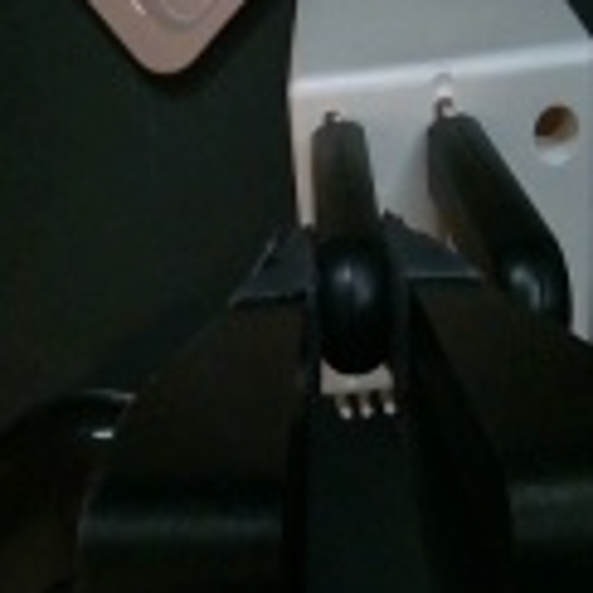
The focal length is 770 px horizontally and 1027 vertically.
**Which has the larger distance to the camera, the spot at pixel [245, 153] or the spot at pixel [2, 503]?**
spot at pixel [245, 153]

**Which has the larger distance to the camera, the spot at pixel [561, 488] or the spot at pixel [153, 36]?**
spot at pixel [153, 36]

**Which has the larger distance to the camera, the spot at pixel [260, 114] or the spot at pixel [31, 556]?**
spot at pixel [260, 114]

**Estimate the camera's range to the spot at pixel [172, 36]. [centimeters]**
32.4

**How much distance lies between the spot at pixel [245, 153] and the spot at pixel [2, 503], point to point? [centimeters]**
14.3

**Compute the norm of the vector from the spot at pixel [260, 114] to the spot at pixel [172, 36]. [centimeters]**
4.5

